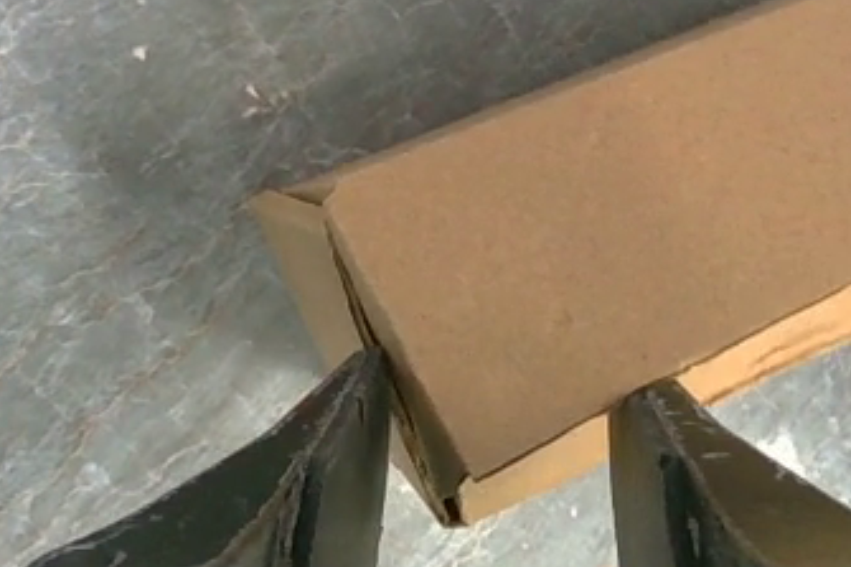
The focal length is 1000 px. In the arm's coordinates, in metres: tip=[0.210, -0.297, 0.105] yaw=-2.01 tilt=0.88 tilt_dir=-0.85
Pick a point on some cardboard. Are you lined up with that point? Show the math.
Cardboard: at (725, 204)
Where the gripper would land if lowered straight down: (495, 376)
Gap right in the picture ≈ 0.035 m
Gap up in the picture ≈ 0.025 m
Picture right, in the arm's axes = (cos(yaw), sin(yaw)) = (cos(-2.01), sin(-2.01)) = (-0.425, -0.905)
Picture up, in the arm's axes = (-sin(yaw), cos(yaw)) = (0.905, -0.425)
Move = gap right × picture right + gap up × picture up = 0.035 × (-0.425, -0.905) + 0.025 × (0.905, -0.425) = (0.008, -0.042) m
Goal = tip + move = (0.210, -0.297) + (0.008, -0.042) = (0.218, -0.339) m
Distance to move = √(0.008² + (-0.042)²) = 0.043 m
Lined up (within 0.02 m)? 0.043 ≥ 0.02, so no
